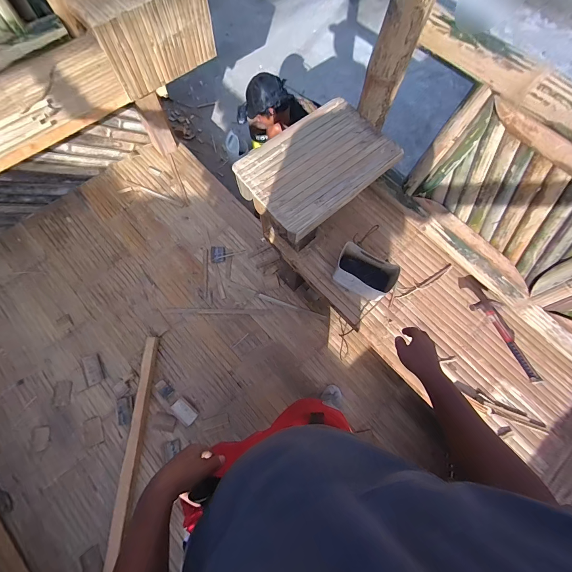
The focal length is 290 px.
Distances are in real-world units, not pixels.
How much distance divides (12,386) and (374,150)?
70.29 inches

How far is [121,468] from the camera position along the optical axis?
1.194 meters

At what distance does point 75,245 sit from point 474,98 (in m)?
1.803

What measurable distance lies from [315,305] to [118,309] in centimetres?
98.3

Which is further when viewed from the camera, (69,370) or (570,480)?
(69,370)

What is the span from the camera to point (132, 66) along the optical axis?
1.220 m

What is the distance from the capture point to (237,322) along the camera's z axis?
1.447 metres

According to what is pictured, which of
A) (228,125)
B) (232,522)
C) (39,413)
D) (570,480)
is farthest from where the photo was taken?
(228,125)

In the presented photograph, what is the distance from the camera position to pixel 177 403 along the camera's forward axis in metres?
1.304

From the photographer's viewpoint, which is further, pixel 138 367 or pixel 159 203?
pixel 159 203

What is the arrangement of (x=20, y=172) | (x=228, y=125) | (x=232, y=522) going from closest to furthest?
(x=232, y=522)
(x=20, y=172)
(x=228, y=125)

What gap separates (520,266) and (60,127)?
5.984 feet

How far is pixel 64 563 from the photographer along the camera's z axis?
1.101 m

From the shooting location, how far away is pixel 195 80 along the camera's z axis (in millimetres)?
2304

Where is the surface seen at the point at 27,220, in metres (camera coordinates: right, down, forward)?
(-1.412, -0.356, 1.590)

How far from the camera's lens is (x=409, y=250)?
1.086 meters

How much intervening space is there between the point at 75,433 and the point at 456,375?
1545 millimetres

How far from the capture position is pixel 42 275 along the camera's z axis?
148.2 cm

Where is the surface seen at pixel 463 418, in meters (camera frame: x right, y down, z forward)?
(0.291, 0.217, 0.477)

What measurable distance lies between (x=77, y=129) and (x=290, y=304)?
1.242 meters

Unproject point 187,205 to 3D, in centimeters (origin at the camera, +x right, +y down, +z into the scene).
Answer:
(-55.3, -45.5, 164.0)

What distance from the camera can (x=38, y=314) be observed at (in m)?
1.426

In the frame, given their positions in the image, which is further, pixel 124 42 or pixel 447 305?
pixel 124 42
